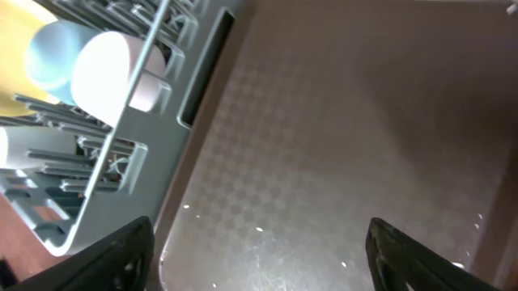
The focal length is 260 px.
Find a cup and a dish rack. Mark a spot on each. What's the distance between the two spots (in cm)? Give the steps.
Cup: at (58, 43), depth ≈ 34.2 cm
Dish rack: at (94, 212), depth ≈ 25.9 cm
Offset in the image plane ≈ 22.4 cm
Depth offset = 34.2 - 25.9 = 8.3 cm
Total distance = √(offset in the image plane² + depth offset²) = √(22.4² + 8.3²) = 23.9 cm
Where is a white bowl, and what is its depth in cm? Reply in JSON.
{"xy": [108, 56], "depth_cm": 29.0}
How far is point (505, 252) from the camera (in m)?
0.179
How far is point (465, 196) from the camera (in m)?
0.196
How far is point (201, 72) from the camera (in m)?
0.312
